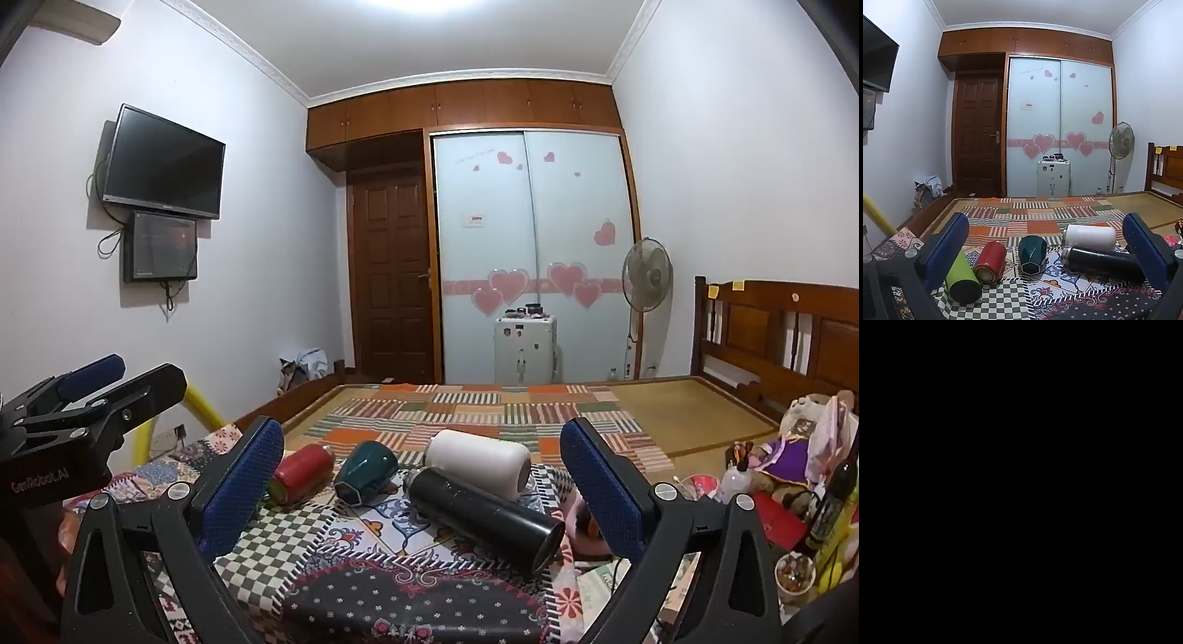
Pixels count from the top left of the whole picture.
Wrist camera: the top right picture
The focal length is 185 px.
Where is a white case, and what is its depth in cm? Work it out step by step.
Location: (1053, 178)
Edges: (1037, 179), (1070, 179)
Span in pixels = 1070 - 1037 = 33 px
Real span ~ 36.3 cm
Depth = focal length * real span / span in pixels = 185 * 36.3 / 33 = 203.5 cm
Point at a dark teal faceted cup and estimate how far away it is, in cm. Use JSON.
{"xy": [1032, 254], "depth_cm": 38.3}
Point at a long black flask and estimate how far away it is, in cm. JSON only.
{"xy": [1103, 263], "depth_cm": 34.6}
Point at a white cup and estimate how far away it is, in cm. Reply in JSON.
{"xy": [1090, 236], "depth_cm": 43.6}
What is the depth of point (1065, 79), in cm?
233.0
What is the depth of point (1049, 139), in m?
2.397
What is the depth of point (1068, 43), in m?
2.249
